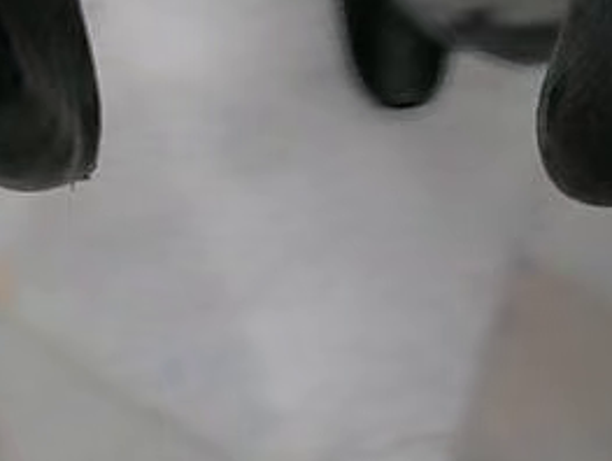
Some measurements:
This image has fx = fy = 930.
In three-dimensional space, how far apart are the point at x=361, y=24 and the point at x=524, y=271? Give it in cm. Format: JSON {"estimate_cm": 19.8}
How far do you reckon the point at x=45, y=359 is from the point at x=438, y=417? Give it in cm. Format: JSON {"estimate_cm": 26.5}
camera to the point at x=524, y=271 distance pls
Give it in cm. Format: JSON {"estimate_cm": 62.5}
is the camera less than 38 cm away from the point at x=361, y=24
Format: JSON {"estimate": false}
In this picture, how far from the camera is the point at x=287, y=115? Give it in cm. Format: JSON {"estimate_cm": 61.0}
The point at x=287, y=115 is how far from the point at x=117, y=313? Give it in cm. Format: JSON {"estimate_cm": 17.1}
Tell me how far into the scene the point at x=117, y=313 sits, measured from the camera. Give it in cm. Format: JSON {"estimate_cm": 61.4}
